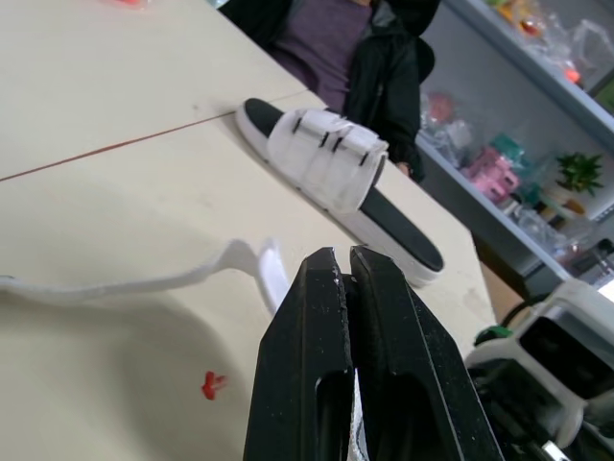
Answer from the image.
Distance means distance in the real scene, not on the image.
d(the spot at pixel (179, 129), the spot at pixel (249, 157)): 2.7 inches
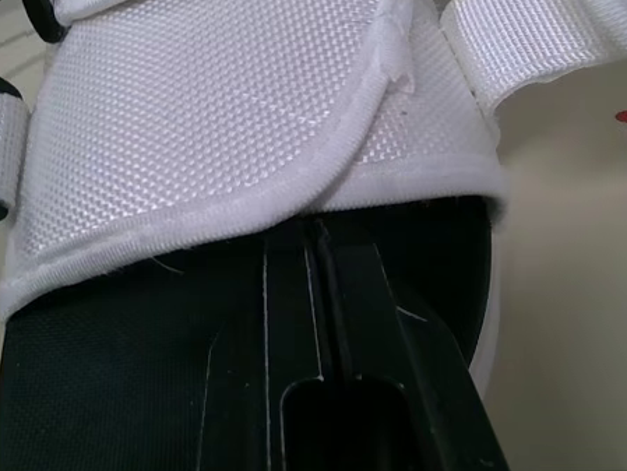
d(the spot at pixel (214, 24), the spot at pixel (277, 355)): 2.6 inches
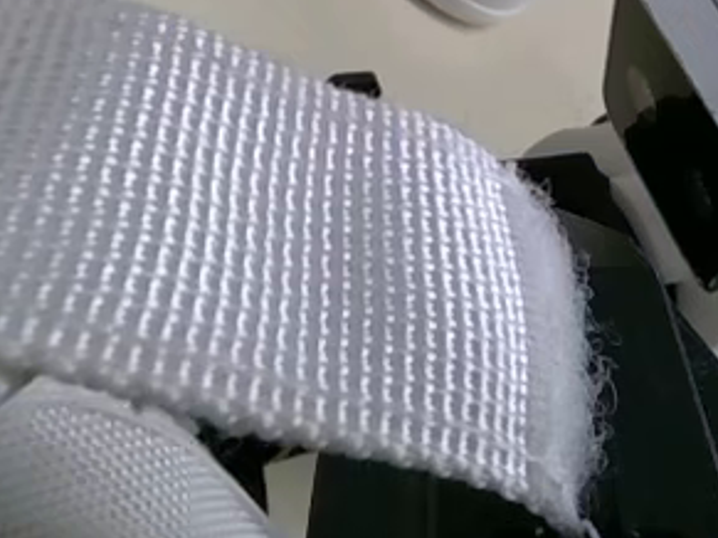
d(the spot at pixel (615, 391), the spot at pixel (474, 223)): 0.6 inches
